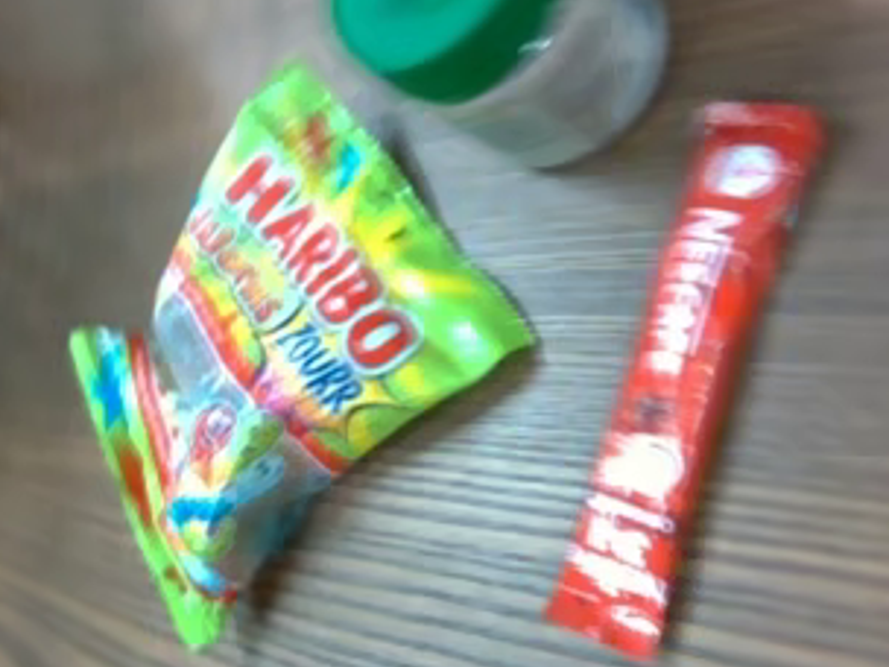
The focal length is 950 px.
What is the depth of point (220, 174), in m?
0.370
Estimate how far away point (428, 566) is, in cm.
32.1
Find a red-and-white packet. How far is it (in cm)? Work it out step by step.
Pixel: (761, 138)
Endpoints: (595, 636), (771, 102)
Apparent span = √((771 − 595)² + (636 − 102)²) = 562 px
Real span ≈ 15.6 cm
Depth = focal length × real span / apparent span = 950 × 15.6 / 562 = 26.4 cm
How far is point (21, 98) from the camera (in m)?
0.550
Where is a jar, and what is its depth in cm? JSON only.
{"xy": [510, 27], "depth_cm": 23.8}
